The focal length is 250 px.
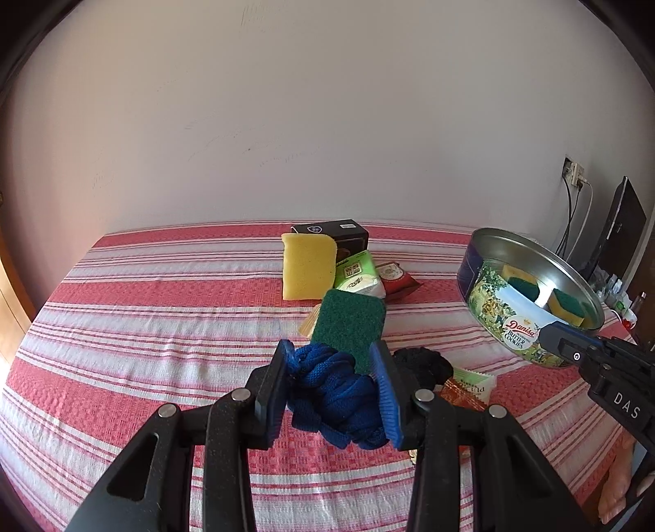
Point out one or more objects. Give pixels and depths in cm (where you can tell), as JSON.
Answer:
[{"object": "green pack", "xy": [356, 274], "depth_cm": 28.1}, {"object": "black cloth ball", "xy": [422, 364], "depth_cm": 17.4}, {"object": "red packet", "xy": [461, 393], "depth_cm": 14.8}, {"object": "yellow sponge", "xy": [307, 266], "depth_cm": 26.6}, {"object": "green-faced sponge", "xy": [350, 325], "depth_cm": 20.1}, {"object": "black box", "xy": [340, 233]}]

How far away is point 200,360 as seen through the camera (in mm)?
212

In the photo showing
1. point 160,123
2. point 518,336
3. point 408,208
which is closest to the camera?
point 518,336

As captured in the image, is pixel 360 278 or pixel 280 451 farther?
pixel 360 278

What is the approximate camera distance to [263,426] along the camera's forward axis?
6.5cm

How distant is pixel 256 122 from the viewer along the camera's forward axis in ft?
1.201

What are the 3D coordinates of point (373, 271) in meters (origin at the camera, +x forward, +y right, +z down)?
(0.273, 0.048, -0.008)

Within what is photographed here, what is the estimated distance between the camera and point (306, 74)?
12.90 inches

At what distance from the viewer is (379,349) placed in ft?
0.352

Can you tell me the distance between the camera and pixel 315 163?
430mm

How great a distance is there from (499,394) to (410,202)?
0.420 meters

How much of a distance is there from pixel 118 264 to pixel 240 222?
250 millimetres

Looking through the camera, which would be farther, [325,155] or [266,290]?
[325,155]

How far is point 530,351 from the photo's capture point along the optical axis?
0.714 feet

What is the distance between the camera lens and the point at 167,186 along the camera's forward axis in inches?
15.55

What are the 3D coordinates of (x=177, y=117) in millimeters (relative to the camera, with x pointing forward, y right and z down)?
(326, -275, -291)

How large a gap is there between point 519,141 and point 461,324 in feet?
1.790

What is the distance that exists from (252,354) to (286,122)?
375mm
